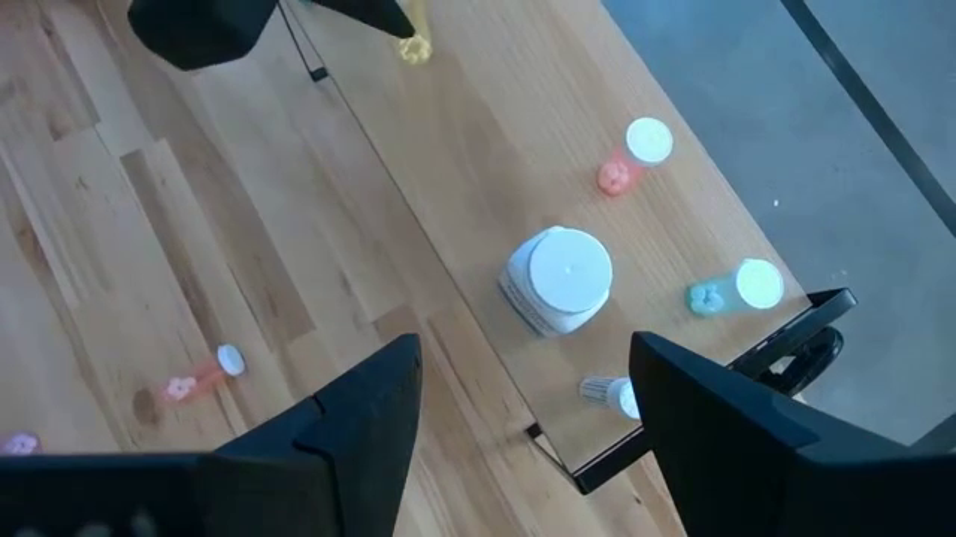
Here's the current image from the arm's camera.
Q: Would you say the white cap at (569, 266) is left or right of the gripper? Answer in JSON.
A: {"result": "right"}
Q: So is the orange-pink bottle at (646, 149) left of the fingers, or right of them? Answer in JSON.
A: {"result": "right"}
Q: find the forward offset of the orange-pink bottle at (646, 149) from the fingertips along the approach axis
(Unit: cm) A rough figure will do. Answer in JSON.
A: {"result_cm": 17}
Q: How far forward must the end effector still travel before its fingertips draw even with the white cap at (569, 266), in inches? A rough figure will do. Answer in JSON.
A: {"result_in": 4}
